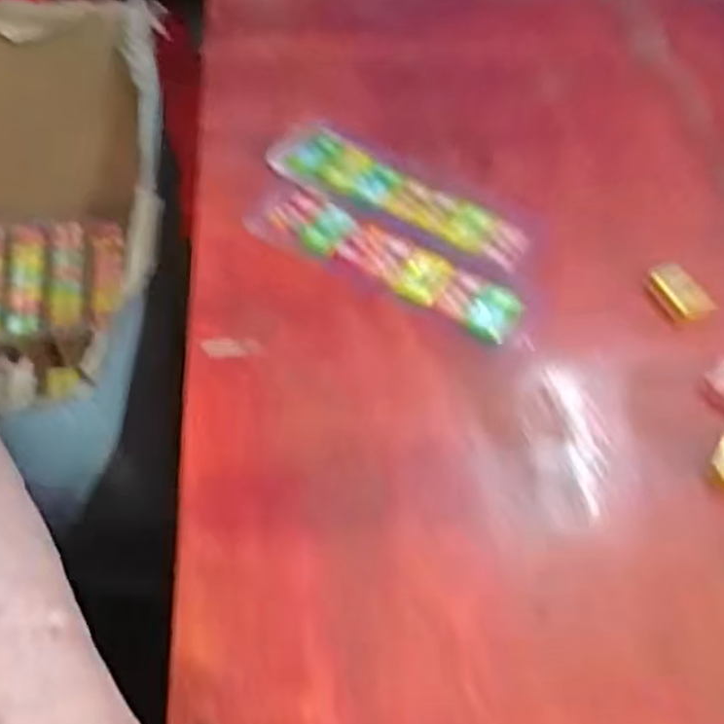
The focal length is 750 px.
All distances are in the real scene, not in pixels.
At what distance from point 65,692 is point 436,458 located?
0.504 feet

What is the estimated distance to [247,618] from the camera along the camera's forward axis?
0.830 ft

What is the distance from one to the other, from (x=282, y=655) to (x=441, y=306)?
0.157 metres

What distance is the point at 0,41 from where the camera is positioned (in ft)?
1.846

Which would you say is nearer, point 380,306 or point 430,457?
point 430,457

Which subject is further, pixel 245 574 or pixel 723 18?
pixel 723 18

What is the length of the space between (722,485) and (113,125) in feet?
1.772

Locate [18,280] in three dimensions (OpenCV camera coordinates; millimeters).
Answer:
(-314, -74, 666)

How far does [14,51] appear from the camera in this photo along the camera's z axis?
22.24 inches

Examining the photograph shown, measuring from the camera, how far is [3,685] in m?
0.184

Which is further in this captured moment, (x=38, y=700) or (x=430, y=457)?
(x=430, y=457)

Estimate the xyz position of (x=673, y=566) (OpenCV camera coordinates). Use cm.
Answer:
(10.8, 7.1, 27.2)

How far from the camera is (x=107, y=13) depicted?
561mm

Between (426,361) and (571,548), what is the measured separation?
91 mm

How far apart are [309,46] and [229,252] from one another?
0.184 m

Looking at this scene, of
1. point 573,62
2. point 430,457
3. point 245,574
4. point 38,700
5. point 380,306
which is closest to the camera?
point 38,700

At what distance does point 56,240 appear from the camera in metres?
0.706

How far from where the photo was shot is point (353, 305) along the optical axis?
12.91 inches

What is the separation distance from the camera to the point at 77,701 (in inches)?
7.45

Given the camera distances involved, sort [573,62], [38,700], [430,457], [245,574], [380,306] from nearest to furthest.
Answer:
[38,700] < [245,574] < [430,457] < [380,306] < [573,62]

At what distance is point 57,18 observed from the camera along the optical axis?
56.0 cm

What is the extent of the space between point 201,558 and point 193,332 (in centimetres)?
9.8

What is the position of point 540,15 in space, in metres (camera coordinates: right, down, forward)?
(0.110, -0.215, 0.469)
